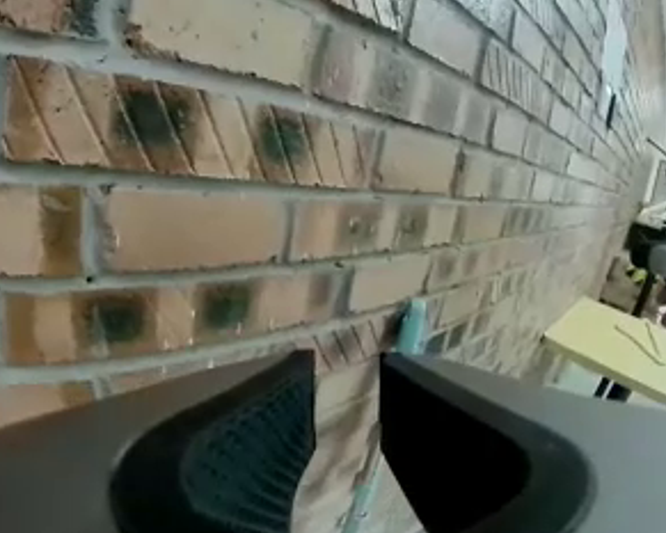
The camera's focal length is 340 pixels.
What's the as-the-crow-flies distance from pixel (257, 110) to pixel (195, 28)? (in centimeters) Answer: 6.0 cm
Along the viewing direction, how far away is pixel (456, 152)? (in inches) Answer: 13.0 in
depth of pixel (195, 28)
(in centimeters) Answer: 14.7 cm
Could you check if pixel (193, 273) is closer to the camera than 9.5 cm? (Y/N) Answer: N
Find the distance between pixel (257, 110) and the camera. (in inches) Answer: 7.5 in
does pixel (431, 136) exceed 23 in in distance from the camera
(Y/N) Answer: N
